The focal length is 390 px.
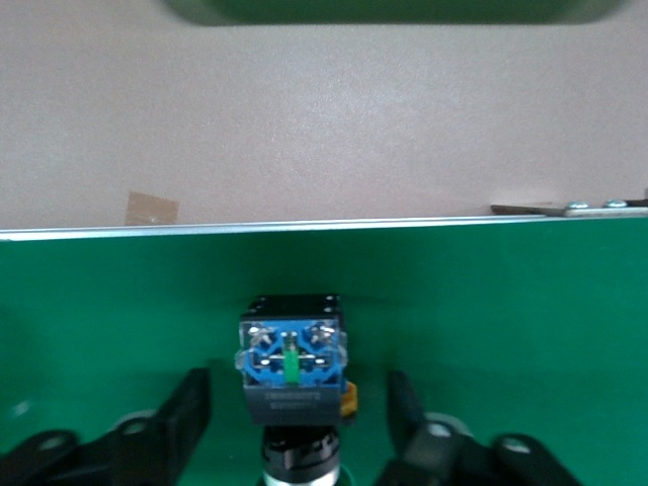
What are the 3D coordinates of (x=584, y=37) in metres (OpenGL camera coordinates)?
(0.132, 0.105, -0.198)

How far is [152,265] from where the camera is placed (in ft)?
0.502

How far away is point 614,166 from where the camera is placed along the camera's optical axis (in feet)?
0.676

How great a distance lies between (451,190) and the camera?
0.211 metres

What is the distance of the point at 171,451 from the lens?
12.0 cm

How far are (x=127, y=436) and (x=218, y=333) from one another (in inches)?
2.10

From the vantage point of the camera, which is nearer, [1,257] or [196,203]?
[1,257]

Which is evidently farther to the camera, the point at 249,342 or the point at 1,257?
the point at 1,257

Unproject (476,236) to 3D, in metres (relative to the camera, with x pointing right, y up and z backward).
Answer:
(0.056, 0.003, -0.146)

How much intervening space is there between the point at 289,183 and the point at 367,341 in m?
0.101

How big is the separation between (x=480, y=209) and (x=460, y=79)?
0.069 meters

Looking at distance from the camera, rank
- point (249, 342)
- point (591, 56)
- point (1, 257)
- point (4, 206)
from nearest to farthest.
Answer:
point (249, 342) → point (1, 257) → point (591, 56) → point (4, 206)

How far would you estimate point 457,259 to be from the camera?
0.148m

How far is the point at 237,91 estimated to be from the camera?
20.9cm

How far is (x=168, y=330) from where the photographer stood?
0.156 m

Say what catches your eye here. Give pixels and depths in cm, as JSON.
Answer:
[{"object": "button", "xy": [291, 370], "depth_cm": 12.7}]

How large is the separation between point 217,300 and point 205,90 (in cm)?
12.1

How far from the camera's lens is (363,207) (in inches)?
8.44
